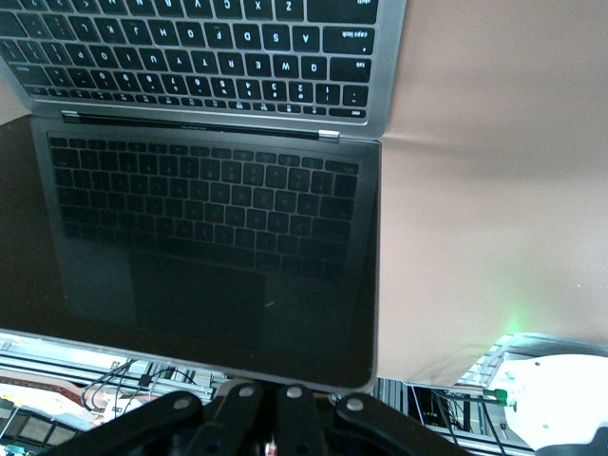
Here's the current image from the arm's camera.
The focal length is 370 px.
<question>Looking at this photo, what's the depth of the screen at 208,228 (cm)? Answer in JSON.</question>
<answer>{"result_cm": 20.3}</answer>
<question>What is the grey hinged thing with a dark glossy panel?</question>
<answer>It is an open laptop.</answer>
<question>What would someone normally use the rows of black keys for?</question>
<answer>They are normally used for typing text and commands into a computer.</answer>
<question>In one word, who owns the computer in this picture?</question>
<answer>Unknown</answer>
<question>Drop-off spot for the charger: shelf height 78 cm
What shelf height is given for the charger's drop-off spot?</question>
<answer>78 cm</answer>
